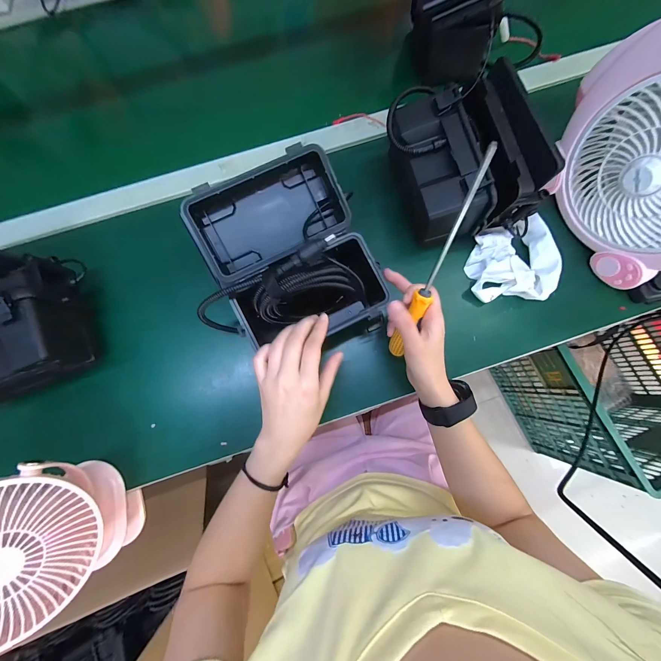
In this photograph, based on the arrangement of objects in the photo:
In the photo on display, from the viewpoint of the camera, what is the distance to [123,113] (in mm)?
683

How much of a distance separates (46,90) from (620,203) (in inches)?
41.76

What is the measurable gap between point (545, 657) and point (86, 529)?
41.0 centimetres

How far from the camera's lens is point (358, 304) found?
0.346 metres

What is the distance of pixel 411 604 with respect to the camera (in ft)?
0.635

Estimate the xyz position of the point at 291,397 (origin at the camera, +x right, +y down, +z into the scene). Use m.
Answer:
(-0.041, 0.070, 0.302)

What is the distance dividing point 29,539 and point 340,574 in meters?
0.308

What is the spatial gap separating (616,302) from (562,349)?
34.2cm

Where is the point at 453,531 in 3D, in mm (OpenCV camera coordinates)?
(108, 177, 255)

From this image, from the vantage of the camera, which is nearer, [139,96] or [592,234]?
[592,234]

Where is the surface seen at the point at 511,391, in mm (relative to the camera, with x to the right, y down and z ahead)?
(647, 218, 1036)

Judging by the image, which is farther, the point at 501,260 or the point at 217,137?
the point at 217,137

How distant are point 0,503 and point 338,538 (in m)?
0.322

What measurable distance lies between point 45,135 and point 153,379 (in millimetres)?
668

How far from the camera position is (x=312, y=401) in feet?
1.015

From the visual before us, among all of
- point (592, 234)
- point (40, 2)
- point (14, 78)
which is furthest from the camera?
point (14, 78)

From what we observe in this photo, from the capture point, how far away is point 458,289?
429 millimetres

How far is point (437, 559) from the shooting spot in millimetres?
226

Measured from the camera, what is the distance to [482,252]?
431 mm

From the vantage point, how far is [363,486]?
42.3 cm

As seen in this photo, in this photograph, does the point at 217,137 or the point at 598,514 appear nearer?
the point at 217,137

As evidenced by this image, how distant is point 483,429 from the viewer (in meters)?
1.093

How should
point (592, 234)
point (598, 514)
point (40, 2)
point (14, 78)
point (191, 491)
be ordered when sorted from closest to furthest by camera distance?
1. point (592, 234)
2. point (40, 2)
3. point (14, 78)
4. point (191, 491)
5. point (598, 514)
